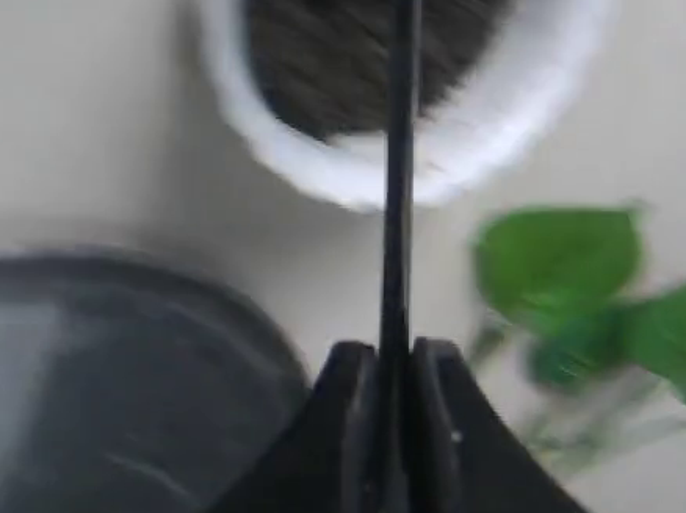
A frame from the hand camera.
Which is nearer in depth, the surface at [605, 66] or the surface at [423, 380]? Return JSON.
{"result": "surface at [423, 380]"}
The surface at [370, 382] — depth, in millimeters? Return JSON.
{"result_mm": 102}
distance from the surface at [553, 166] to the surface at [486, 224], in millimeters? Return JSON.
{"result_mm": 42}
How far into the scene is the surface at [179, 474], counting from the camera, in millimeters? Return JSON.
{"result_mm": 298}
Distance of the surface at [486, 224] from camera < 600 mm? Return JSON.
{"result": true}
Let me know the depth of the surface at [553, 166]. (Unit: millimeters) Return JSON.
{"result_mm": 338}
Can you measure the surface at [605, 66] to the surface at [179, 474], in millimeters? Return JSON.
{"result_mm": 242}
